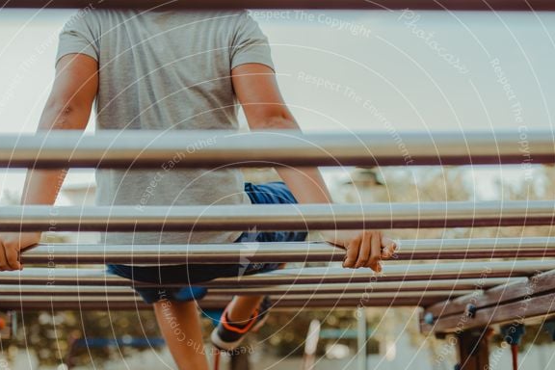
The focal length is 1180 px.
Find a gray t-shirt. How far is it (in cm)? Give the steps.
Position in the image: (166, 98)
Endpoints: (160, 12), (177, 241)
Size in the image = √((177 − 160)² + (241 − 12)²) = 230 px
True size ≈ 54.6 cm
Distance = focal length × true size ÷ size in the image = 1180 × 54.6 ÷ 230 = 280.1 cm
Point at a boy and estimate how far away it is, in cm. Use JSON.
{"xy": [175, 98], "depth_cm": 281.6}
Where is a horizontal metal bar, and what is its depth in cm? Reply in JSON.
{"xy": [278, 288], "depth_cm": 325.2}
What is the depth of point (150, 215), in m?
2.32
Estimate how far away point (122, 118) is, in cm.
281.2
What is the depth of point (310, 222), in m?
2.32
